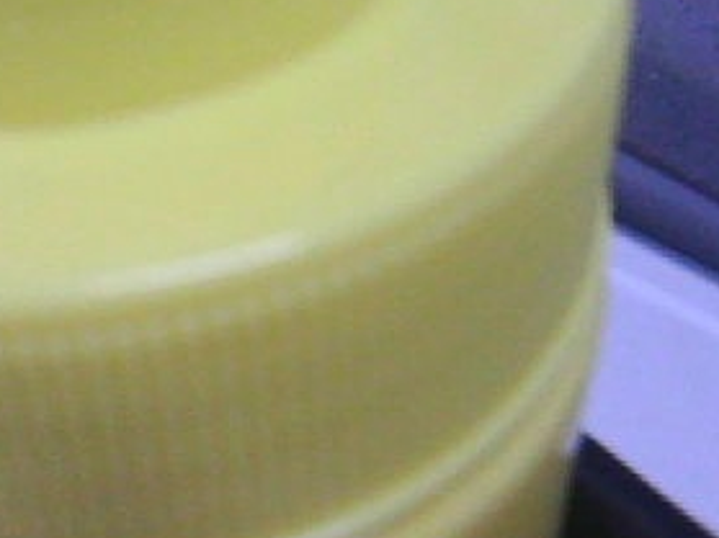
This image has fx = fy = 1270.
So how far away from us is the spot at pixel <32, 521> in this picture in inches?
2.4 inches
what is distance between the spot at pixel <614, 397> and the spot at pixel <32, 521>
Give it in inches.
17.5 inches
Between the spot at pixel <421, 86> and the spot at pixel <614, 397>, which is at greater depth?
the spot at pixel <614, 397>
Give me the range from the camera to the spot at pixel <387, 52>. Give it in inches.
2.6 inches
